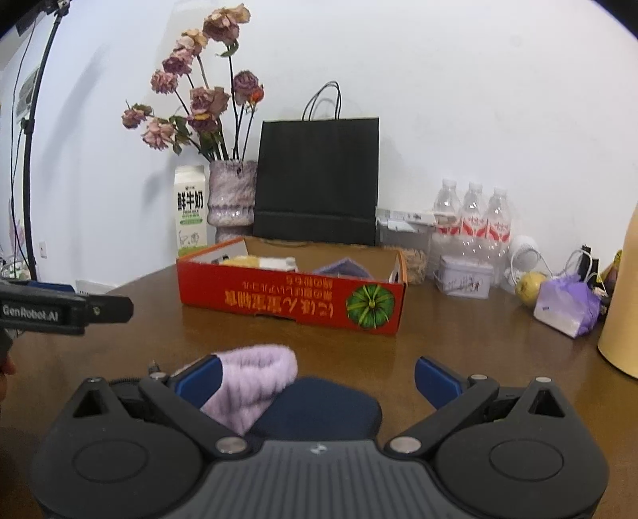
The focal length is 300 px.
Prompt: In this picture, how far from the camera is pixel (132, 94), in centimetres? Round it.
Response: Depth: 69 centimetres.

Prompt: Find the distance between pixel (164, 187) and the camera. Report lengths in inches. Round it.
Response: Estimated at 30 inches.

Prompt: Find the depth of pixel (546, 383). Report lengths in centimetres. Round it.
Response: It's 7 centimetres away.

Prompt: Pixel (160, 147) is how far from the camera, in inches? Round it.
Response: It's roughly 19 inches from the lens.

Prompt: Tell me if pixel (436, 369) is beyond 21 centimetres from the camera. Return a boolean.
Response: false

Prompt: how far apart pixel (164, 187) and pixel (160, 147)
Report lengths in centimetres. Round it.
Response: About 29 centimetres apart.

